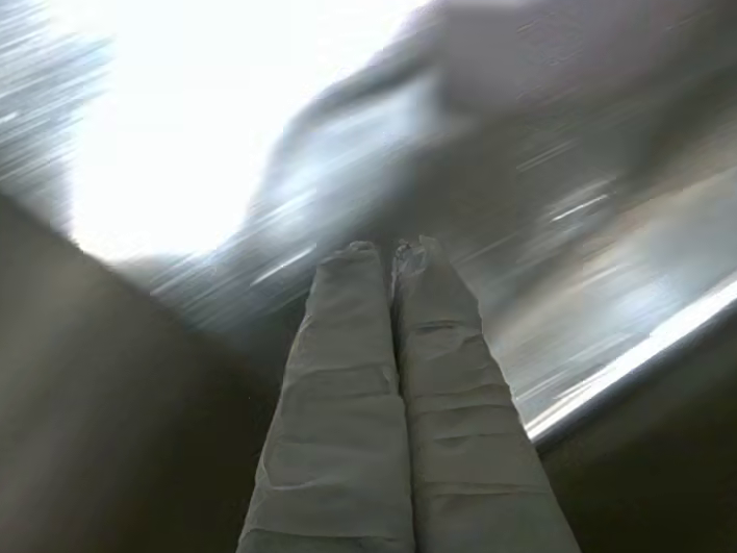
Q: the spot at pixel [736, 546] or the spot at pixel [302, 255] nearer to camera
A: The spot at pixel [736, 546] is closest.
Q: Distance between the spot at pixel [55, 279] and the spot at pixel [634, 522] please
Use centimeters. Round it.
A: ~28 centimeters
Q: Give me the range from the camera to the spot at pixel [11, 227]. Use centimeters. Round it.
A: It's 30 centimeters away.
